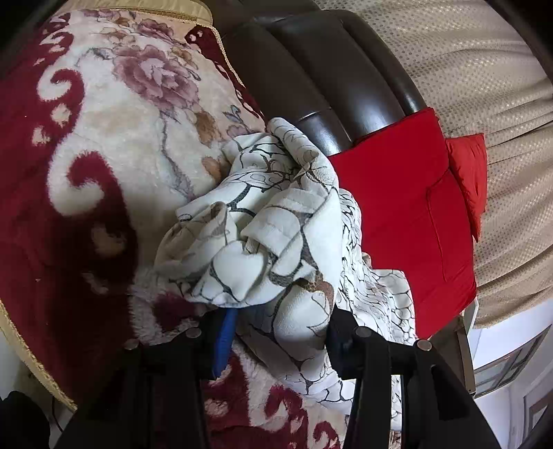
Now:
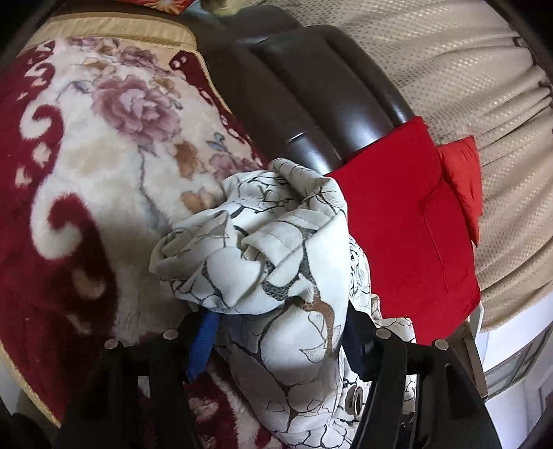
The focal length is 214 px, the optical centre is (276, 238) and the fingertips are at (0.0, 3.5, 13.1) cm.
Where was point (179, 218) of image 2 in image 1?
[201, 182]
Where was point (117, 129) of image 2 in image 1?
[139, 94]
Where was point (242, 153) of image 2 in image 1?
[256, 126]
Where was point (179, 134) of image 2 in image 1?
[198, 104]
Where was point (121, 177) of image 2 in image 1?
[143, 139]
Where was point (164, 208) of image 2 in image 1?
[186, 171]
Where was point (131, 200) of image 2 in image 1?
[153, 161]
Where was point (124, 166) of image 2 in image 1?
[146, 129]
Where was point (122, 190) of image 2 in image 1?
[144, 151]
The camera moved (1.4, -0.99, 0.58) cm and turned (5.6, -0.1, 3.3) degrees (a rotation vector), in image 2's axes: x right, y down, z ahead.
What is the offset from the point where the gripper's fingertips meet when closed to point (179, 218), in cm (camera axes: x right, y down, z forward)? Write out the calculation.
Same point in image 1: (201, 182)
Lens distortion: too large to triangulate
Depth by eye: about 15.9 cm
Right of the camera: about -7.7 cm
Down from the camera: about -1.6 cm
Offset = (right, down, depth) - fingertips = (-7.7, -1.6, 15.9) - (0.0, 3.5, 13.1) = (-7.7, -5.1, 2.8) cm
If I closed now, would that point be between the fingertips? no
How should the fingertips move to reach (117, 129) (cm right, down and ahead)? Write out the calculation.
Same point in image 1: (139, 94)
Lens distortion: too large to triangulate
Depth by eye: about 13.5 cm
Right of the camera: about -14.4 cm
Down from the camera: about -9.9 cm
Offset = (right, down, depth) - fingertips = (-14.4, -9.9, 13.5) - (0.0, 3.5, 13.1) = (-14.4, -13.4, 0.4) cm
If I closed now, would that point be between the fingertips? no
